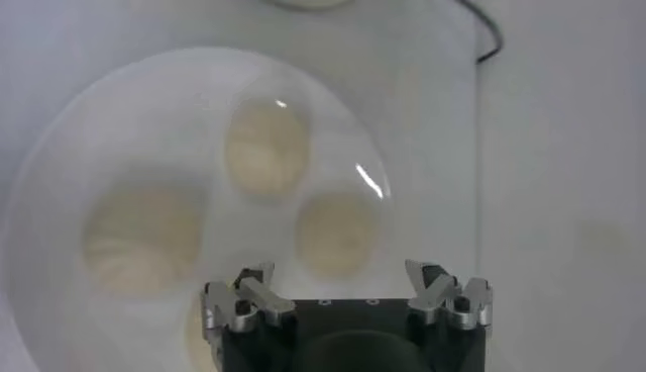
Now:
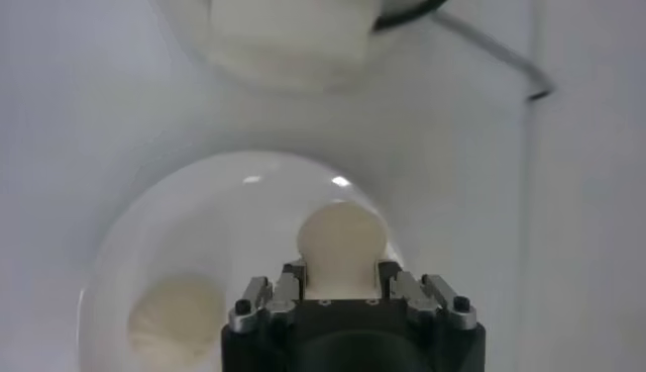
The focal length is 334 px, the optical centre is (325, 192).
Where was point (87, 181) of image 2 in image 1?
[19, 58]
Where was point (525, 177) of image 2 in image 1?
[478, 128]
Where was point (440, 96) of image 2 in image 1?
[410, 42]
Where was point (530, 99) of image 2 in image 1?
[478, 61]
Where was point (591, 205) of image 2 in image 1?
[525, 159]
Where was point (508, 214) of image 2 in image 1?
[466, 159]
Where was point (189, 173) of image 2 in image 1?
[168, 61]
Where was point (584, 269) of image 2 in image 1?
[523, 214]
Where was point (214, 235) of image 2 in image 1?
[190, 144]
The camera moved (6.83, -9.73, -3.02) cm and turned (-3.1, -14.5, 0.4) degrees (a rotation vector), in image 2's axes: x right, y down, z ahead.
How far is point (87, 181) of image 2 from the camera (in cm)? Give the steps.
In image 1: (19, 58)
Lens distortion: small
Corrected for the turn = (19, 58) rotated by (3.1, 14.5, -0.4) degrees = (142, 63)
Shift in y = 63 - 181 = -118 px
Pixels from centre = 63 - 192 = -129 px
Depth = (focal length * move down - pixels from centre * move ahead) / shift = (334 * (-9.73) - (-129) * (-3.02)) / (-118) = (-3249.82 - 389.58) / (-118) = -3639.4 / (-118) = 30.8 cm
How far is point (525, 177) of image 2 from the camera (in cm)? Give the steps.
In image 1: (478, 128)
Lens distortion: small
Corrected for the turn = (478, 128) rotated by (3.1, 14.5, -0.4) degrees = (599, 95)
Shift in y = 95 - 177 = -82 px
Pixels from centre = 95 - 192 = -97 px
Depth = (focal length * move down - pixels from centre * move ahead) / shift = (334 * (-9.73) - (-97) * (-3.02)) / (-82) = (-3249.82 - 292.94) / (-82) = -3542.76 / (-82) = 43.2 cm
